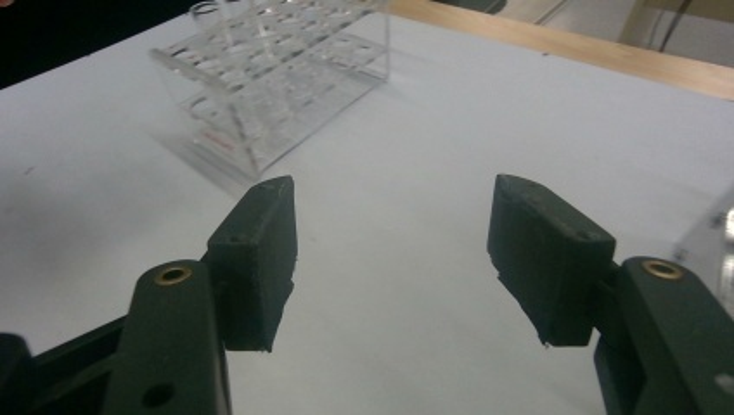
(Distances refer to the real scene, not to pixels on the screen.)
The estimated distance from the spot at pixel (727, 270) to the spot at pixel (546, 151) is 13.2cm.
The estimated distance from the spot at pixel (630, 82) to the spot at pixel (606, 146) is 9.4cm.
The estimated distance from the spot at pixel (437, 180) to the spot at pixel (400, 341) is 11.2cm.
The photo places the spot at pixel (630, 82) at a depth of 31.1cm.
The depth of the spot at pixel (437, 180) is 25.1cm.
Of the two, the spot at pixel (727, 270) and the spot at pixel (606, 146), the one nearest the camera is the spot at pixel (727, 270).
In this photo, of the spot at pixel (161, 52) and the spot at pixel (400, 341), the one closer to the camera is the spot at pixel (400, 341).
